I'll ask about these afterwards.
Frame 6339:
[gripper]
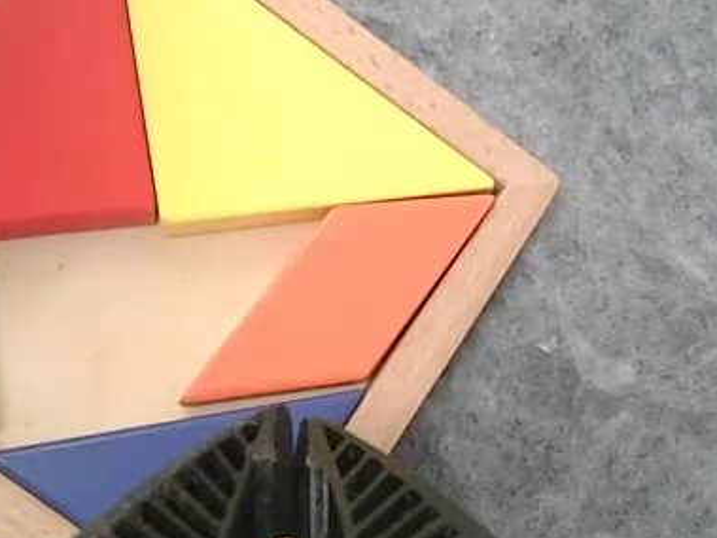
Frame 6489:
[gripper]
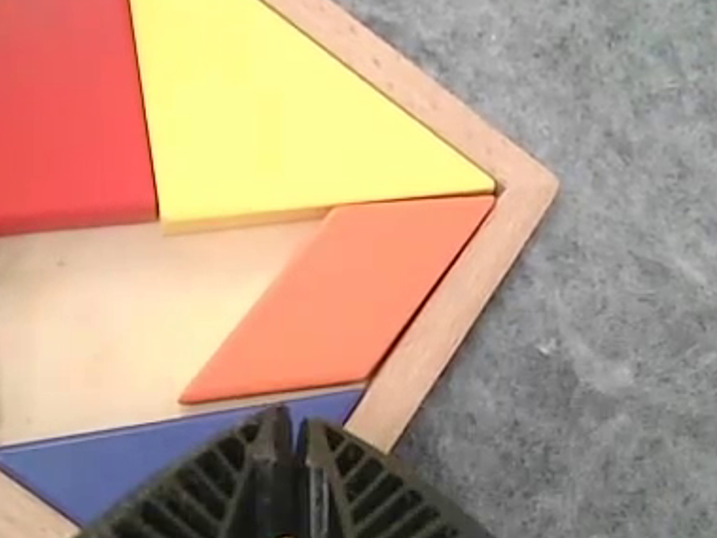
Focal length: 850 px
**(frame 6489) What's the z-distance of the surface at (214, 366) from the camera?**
I'd estimate 157mm.

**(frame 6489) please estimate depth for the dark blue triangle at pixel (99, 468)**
Depth: 149mm.

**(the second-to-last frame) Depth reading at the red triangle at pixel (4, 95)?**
About 160mm.

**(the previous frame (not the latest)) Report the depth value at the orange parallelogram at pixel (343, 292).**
That's 166mm.

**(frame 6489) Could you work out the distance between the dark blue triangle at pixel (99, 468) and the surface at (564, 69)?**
136mm

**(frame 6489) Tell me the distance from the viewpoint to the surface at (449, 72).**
The surface at (449, 72) sits about 195mm away.

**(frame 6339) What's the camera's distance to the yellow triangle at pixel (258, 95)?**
Approximately 172mm.

